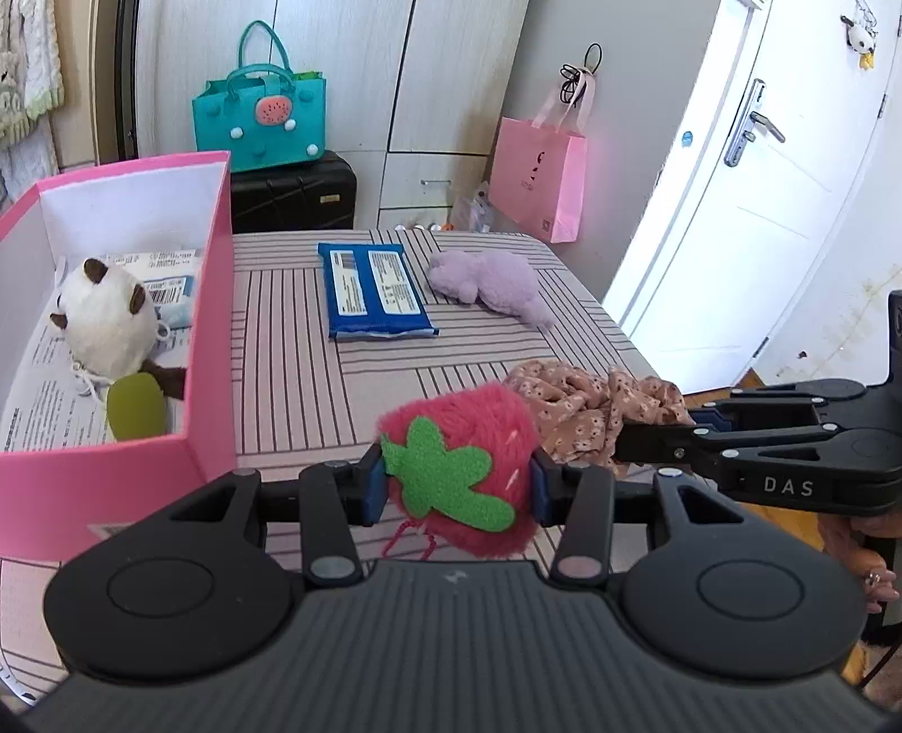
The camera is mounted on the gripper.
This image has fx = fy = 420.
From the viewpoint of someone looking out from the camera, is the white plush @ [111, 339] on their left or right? Left
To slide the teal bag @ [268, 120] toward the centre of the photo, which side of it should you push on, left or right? Left
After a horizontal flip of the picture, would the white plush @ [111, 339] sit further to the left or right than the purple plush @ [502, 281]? Right
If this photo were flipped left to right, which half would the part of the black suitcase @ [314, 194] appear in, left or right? Right
